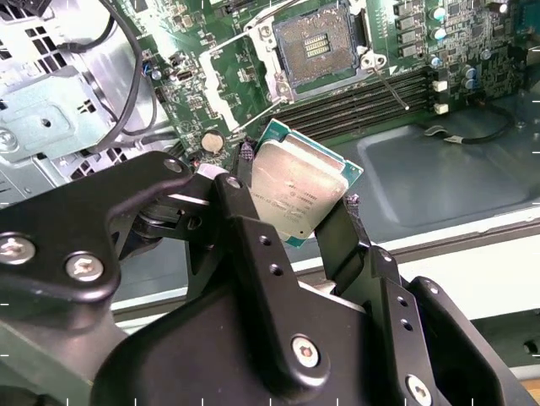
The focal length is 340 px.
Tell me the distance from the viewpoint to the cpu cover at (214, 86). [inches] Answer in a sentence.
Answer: That's 9.4 inches.
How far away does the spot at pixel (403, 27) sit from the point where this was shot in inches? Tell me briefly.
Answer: 10.0 inches from the camera.
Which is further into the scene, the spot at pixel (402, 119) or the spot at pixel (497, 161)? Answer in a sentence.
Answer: I'd go with the spot at pixel (402, 119).
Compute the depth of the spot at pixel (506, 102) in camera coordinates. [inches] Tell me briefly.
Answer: Approximately 10.8 inches.
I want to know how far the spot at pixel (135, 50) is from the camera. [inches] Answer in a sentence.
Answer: That's 10.2 inches.
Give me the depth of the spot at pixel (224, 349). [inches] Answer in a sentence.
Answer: It's about 2.5 inches away.
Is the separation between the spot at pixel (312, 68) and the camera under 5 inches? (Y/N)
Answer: N.
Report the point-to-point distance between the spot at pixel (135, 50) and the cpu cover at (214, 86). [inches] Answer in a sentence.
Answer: I get 3.0 inches.
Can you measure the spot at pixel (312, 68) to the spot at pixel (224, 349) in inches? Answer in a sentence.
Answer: I'd say 10.1 inches.
